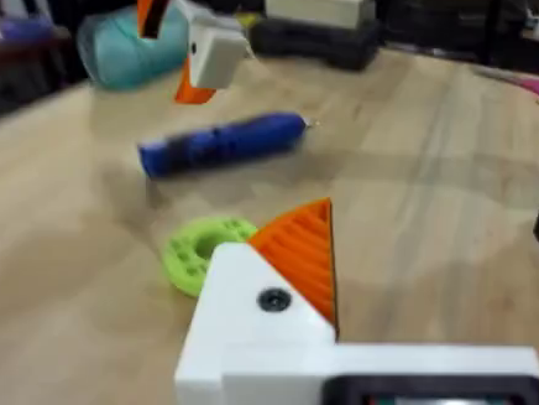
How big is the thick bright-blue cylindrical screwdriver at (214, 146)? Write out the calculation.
Real size ≈ 20.3 cm
Opposite edges: (143, 163), (305, 125)
Apparent size = √((305 - 143)² + (163 - 125)²) = 166 px
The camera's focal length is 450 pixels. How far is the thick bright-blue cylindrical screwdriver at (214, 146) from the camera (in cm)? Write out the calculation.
Depth = focal length × real size / apparent size = 450 × 20.3 / 166 = 55.0 cm
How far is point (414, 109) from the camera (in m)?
0.713
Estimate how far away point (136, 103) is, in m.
0.676
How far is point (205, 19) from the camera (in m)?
0.384
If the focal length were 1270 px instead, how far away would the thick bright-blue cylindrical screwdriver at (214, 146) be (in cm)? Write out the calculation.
Depth = focal length × real size / apparent size = 1270 × 20.3 / 166 = 155.3 cm
